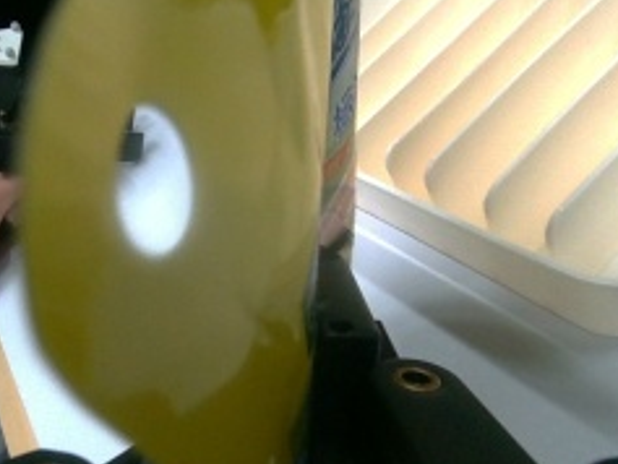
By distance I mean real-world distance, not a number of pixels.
distance from pixel [528, 256] to pixel [512, 40] is roughly 4.3 inches
distance from pixel [82, 428] to pixel [561, 288] is roughly 9.9 inches
distance from pixel [593, 217] to pixel [559, 402] is roughly 2.8 inches
Pixel [512, 40] has a depth from the camera of 10.8 inches.
Between pixel [593, 217] and pixel [82, 428], the object deeper in the scene is pixel [82, 428].
Pixel [561, 288] appears at a camera distance of 8.9 inches.
